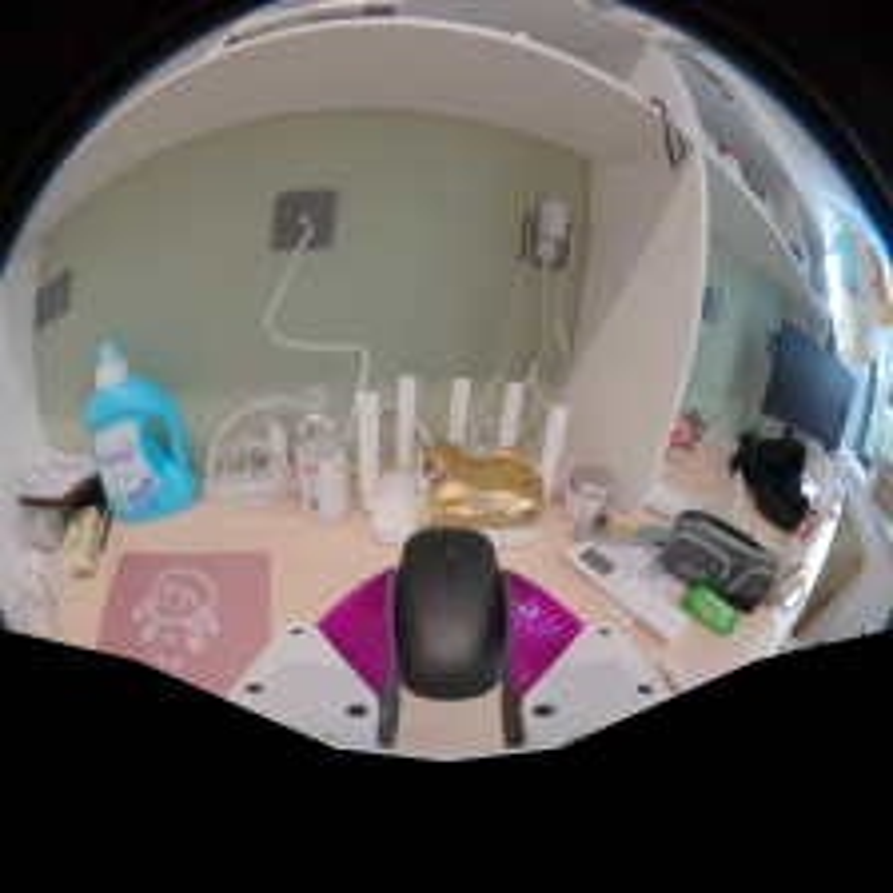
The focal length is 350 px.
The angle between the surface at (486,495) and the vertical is 30 degrees.
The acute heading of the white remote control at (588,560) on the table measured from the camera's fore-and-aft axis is 40 degrees.
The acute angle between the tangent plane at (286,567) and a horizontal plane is 0 degrees.
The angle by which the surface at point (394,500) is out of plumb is 87 degrees.
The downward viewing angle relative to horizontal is 28 degrees.
